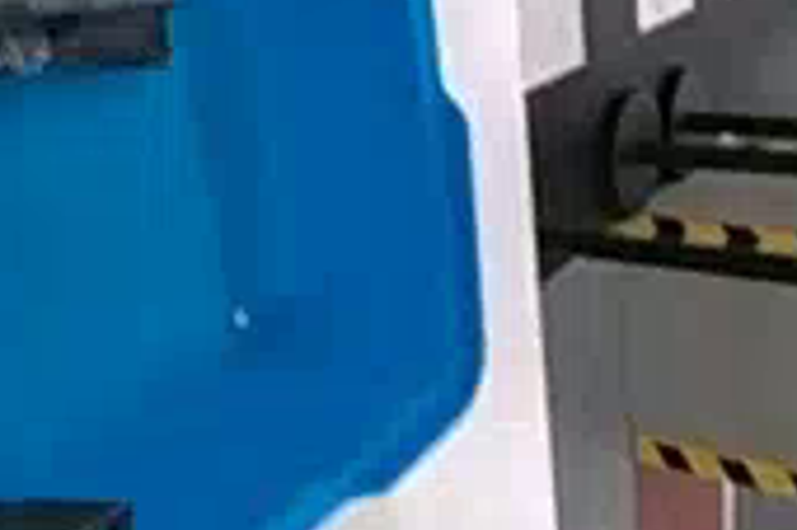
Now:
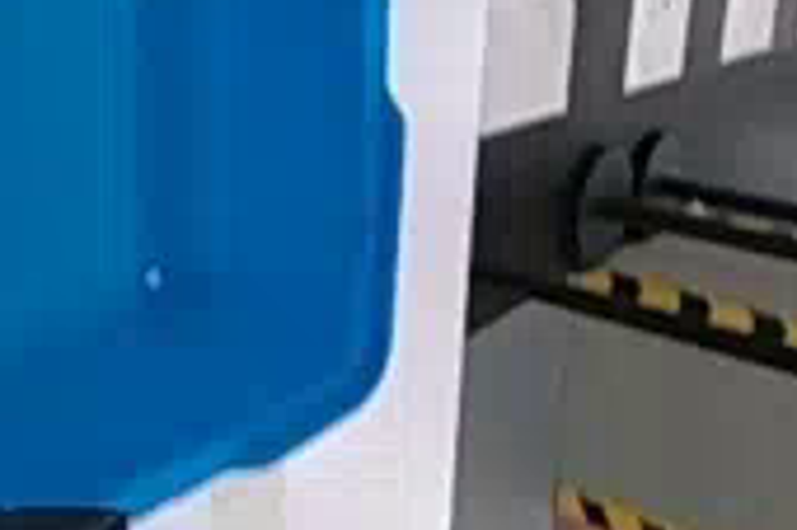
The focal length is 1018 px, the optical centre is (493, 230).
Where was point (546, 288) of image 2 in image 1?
[589, 242]
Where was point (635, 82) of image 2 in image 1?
[648, 22]
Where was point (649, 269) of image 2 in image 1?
[689, 207]
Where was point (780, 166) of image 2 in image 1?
out of view
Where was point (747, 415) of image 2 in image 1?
out of view
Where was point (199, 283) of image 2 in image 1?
[286, 316]
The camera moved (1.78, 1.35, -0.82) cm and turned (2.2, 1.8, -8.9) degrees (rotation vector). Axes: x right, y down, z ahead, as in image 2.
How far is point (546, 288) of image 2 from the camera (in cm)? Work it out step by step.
In image 1: (589, 242)
Lens distortion: small
Corrected for the turn = (589, 242) rotated by (-2.2, -1.8, 8.9) degrees = (551, 293)
Disparity in x = 551 - 546 = 5 px, too small to triangulate
Depth by eye ≈ 182.0 cm
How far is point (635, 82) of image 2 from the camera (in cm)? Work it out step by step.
In image 1: (648, 22)
Lens distortion: small
Corrected for the turn = (648, 22) rotated by (-2.2, -1.8, 8.9) degrees = (642, 87)
Disparity in x = 642 - 635 = 7 px, too small to triangulate
Depth by eye ≈ 271.1 cm
